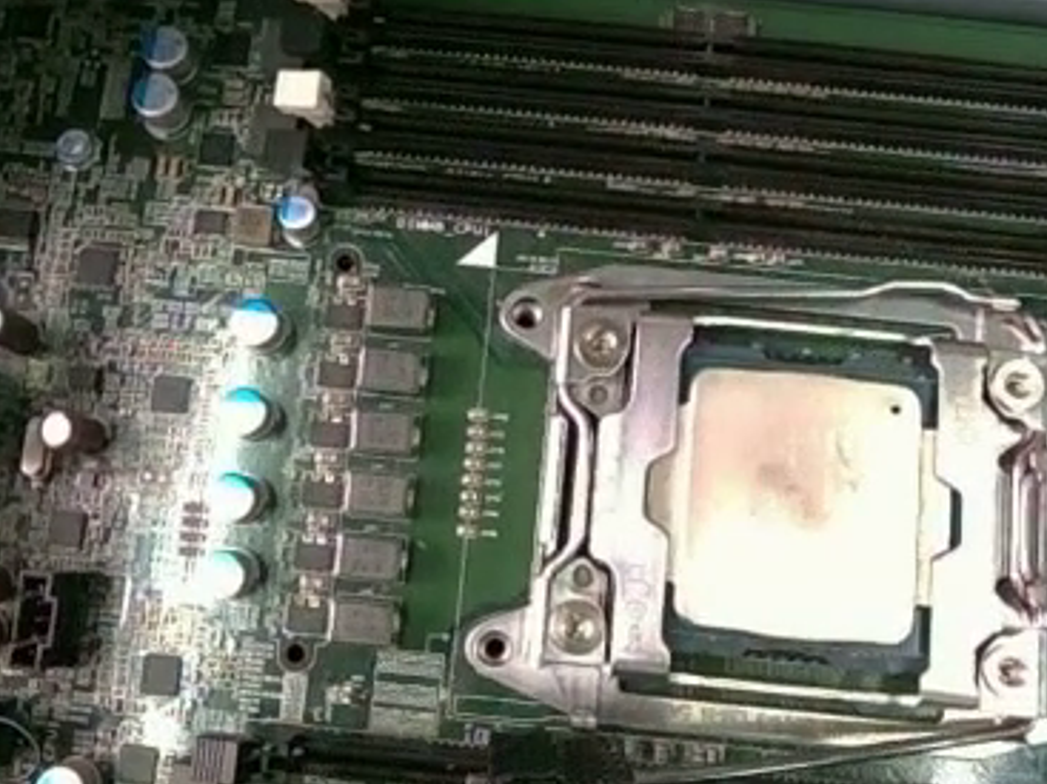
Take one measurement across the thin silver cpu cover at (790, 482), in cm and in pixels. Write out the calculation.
Actual span ~ 7.4 cm
Edge pixels: (778, 741), (800, 292)
Span in the image = sqrt((800 - 778)**2 + (741 - 292)**2) = 450 px
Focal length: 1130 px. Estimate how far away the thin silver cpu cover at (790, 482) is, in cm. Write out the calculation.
Distance from the camera = focal length * actual span / span in the image = 1130 * 7.4 / 450 = 18.6 cm
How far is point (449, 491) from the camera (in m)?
0.189
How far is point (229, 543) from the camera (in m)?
0.187
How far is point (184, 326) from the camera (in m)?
0.193
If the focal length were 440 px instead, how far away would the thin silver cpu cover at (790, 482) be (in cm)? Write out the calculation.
Distance from the camera = focal length * actual span / span in the image = 440 * 7.4 / 450 = 7.2 cm
